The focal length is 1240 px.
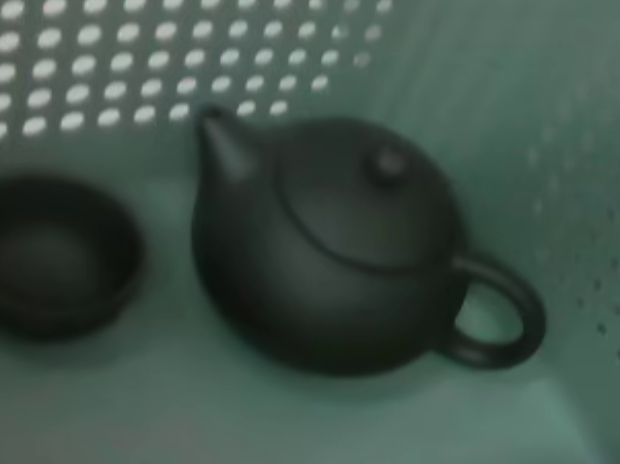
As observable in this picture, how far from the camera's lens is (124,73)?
334 millimetres

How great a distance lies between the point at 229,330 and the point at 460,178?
89 millimetres

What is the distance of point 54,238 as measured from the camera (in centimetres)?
34.1

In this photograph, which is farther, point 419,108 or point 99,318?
point 419,108

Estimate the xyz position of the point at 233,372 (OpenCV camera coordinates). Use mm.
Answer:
(-21, 39, 347)

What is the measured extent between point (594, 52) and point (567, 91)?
0.053 ft

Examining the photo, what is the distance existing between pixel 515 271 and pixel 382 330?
0.067 meters

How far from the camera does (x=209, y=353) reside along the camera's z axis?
34.8cm

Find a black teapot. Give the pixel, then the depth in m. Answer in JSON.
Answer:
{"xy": [338, 250], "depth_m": 0.326}

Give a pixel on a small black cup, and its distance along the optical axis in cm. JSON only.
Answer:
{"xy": [48, 254], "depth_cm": 33.9}

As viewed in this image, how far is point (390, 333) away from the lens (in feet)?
1.109

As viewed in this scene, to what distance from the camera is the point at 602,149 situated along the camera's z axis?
34.1cm

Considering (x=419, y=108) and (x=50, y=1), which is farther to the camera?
(x=419, y=108)

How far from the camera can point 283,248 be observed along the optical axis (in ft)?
1.072

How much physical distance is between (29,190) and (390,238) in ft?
0.314

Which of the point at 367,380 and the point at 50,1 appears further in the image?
the point at 367,380

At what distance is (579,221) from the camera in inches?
13.95

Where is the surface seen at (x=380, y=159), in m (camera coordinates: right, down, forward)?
(0.019, -0.019, 0.334)

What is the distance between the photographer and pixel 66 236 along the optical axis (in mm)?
343
